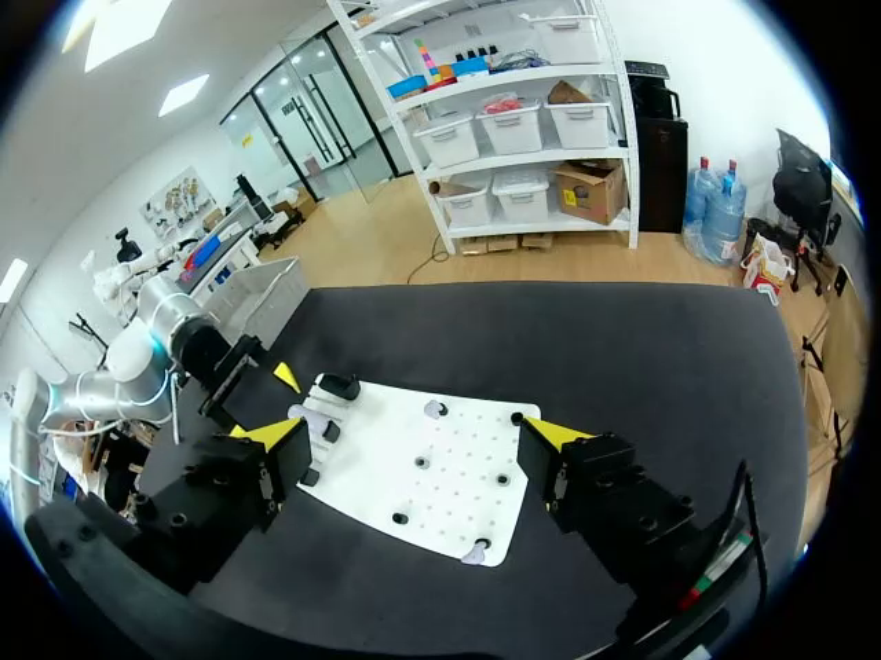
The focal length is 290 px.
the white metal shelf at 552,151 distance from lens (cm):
110.6
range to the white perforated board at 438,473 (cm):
24.8
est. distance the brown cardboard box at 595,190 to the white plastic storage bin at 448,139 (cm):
76.9
